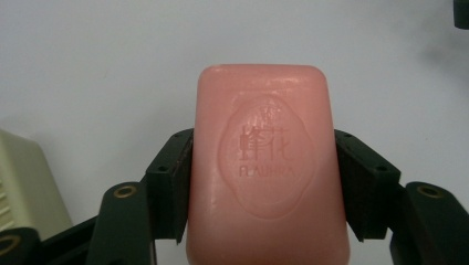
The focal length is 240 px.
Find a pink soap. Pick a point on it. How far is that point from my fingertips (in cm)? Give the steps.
Where the fingertips would meet: pixel (255, 148), depth ≈ 11.4 cm
Pink soap: pixel (268, 215), depth ≈ 7.4 cm
Forward = object depth - fingertip depth = 7.4 - 11.4 = -4.0 cm
Right of the fingertips ≈ 0.1 cm
Down from the fingertips ≈ 1.8 cm
Total distance = √(forward² + right² + down²) = √((-4.0)² + 0.1² + 1.8²) = 4.4 cm
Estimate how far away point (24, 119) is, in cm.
17.9
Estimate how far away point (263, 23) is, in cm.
21.8
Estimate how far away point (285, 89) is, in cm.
8.6
